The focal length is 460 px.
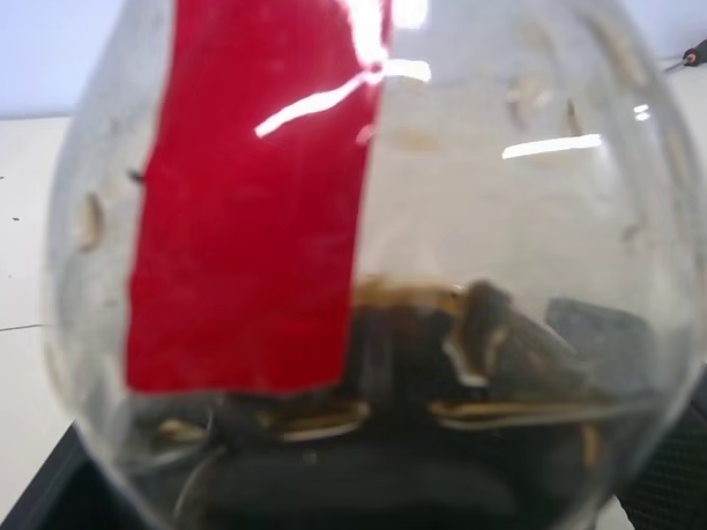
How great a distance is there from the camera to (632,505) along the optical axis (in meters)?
0.070

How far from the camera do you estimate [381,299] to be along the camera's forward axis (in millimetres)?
146

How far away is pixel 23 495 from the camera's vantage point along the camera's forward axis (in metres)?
0.062

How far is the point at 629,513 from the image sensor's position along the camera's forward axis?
0.236 ft

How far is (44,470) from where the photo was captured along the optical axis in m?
0.064
